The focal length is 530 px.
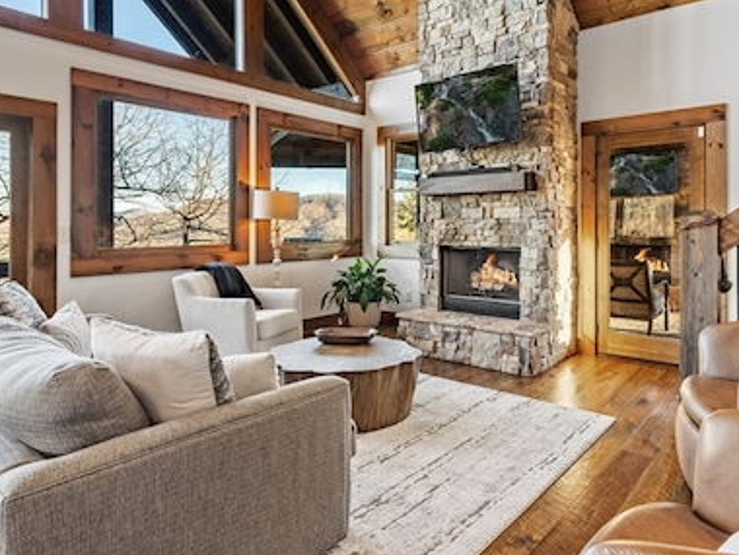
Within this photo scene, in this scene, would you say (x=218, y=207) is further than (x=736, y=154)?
Yes

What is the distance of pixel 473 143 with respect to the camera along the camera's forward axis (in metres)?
4.44

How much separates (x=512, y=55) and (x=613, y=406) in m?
2.87

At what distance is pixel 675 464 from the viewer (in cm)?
247

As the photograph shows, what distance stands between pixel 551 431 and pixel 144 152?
3.92 meters

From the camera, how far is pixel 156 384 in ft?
5.44

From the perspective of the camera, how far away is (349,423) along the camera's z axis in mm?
2004

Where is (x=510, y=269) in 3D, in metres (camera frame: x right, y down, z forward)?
(1.28, -0.08, 4.57)

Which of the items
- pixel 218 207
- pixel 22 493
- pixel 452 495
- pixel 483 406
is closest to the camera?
pixel 22 493

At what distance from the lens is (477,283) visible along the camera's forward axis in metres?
4.83

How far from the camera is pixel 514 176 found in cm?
413

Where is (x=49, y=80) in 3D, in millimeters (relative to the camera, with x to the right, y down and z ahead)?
(-2289, -1462, 4146)

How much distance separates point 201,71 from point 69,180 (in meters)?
1.46

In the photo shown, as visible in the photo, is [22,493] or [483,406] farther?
[483,406]

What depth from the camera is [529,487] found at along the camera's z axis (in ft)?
7.71

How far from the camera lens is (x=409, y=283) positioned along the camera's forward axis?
237 inches

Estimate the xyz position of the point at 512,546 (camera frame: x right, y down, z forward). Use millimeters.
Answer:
(545, 986, 1992)

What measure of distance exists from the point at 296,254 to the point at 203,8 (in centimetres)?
255

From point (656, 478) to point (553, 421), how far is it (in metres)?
0.74

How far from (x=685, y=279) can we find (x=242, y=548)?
2704mm

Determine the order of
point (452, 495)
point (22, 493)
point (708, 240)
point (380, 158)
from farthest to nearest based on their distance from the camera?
point (380, 158) → point (708, 240) → point (452, 495) → point (22, 493)

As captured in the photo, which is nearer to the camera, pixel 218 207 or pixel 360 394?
pixel 360 394

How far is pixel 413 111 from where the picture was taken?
5.72m
